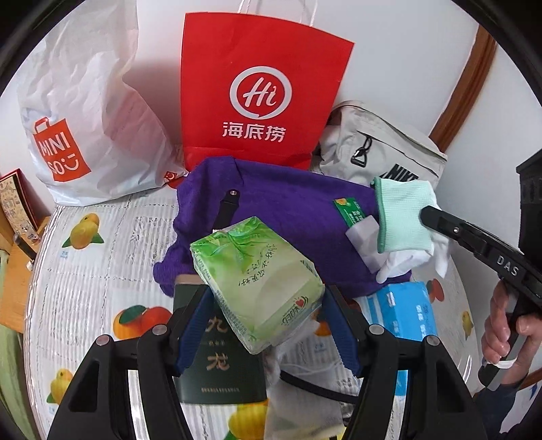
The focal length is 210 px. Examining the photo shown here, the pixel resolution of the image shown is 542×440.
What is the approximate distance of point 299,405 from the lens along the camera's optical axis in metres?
0.18

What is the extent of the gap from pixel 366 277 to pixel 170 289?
0.27 metres

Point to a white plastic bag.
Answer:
(84, 118)

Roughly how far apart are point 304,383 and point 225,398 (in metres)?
0.11

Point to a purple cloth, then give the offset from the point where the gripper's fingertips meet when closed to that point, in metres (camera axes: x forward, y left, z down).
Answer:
[288,202], offset (0.210, -0.035, -0.088)

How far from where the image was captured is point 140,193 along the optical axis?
0.958ft

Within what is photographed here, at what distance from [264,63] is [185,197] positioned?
0.694 ft

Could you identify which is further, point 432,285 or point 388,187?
point 432,285

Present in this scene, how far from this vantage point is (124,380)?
0.05 metres

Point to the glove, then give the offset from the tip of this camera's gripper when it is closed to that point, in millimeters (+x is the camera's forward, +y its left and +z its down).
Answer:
[402, 216], offset (30, -124, -52)

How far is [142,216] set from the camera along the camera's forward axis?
270 millimetres

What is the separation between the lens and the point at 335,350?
8.88 inches

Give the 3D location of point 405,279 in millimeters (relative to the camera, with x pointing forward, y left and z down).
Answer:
(267, -214, 69)

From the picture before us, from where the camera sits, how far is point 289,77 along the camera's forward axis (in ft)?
0.72

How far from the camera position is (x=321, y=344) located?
0.23 metres

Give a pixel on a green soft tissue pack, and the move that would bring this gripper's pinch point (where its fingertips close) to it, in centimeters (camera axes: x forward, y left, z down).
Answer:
(257, 270), offset (-2.1, 0.5, -1.6)

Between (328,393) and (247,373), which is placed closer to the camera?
(247,373)

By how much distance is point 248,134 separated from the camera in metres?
0.29

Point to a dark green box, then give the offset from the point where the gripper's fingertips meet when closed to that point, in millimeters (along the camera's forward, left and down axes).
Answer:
(216,365), offset (11, 41, 71)

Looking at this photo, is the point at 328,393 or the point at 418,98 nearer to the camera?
the point at 328,393

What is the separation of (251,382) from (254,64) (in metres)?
0.34

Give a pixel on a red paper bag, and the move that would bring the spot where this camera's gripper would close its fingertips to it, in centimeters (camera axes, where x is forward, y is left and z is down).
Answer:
(261, 91), offset (10.3, 0.9, -23.1)

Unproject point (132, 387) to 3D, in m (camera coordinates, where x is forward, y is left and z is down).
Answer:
(0.147, 0.150, 0.169)
